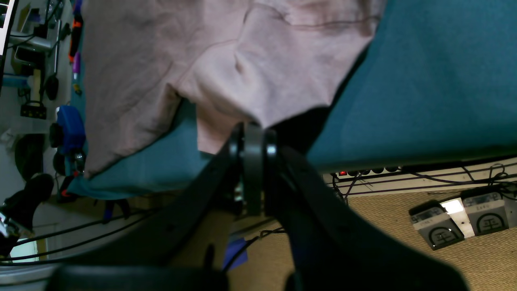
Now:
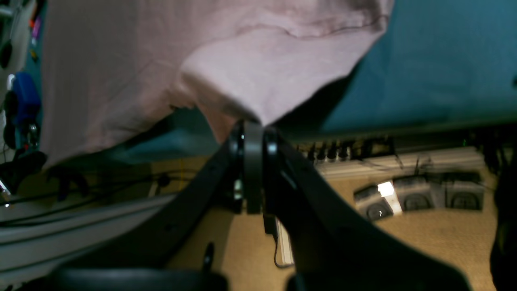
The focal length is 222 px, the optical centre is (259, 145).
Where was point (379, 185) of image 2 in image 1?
[443, 204]
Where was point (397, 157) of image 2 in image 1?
[465, 169]
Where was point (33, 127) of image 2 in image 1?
[79, 156]
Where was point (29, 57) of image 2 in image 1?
[73, 91]
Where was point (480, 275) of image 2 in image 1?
out of view
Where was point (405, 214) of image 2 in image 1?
[478, 238]
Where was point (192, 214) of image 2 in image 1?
on the gripper
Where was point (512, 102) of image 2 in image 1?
out of view
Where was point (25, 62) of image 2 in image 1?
[70, 95]
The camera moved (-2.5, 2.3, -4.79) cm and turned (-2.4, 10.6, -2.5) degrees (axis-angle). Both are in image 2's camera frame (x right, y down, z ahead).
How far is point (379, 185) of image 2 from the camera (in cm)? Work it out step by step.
Match in image 1: (443, 204)
Lens distortion: small
Without the rotation = (443, 204) rotated by (2.4, -10.6, 2.5) degrees = (379, 194)
Disparity in y = 194 − 185 = 9 px, too small to triangulate
Depth ≈ 86.1 cm
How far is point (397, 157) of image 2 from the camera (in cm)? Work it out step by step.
Match in image 1: (465, 169)
Lens distortion: small
Without the rotation = (465, 169) rotated by (2.4, -10.6, 2.5) degrees = (398, 164)
Disparity in y = 164 − 157 = 7 px, too small to triangulate
Depth ≈ 80.1 cm
